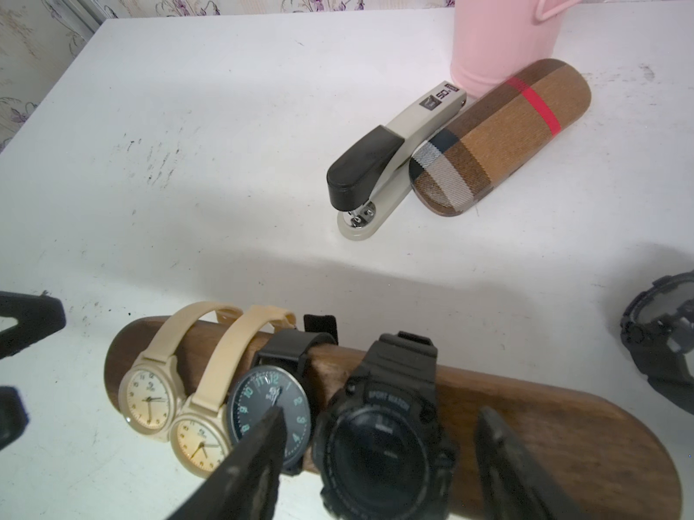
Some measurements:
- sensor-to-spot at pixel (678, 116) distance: 8 inches
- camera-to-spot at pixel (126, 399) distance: 6 inches
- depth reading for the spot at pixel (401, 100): 12 inches
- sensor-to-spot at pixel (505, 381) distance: 5 inches
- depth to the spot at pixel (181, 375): 6 inches
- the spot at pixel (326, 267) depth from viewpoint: 10 inches
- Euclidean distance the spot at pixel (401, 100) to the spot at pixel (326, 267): 7 inches
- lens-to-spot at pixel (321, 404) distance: 5 inches
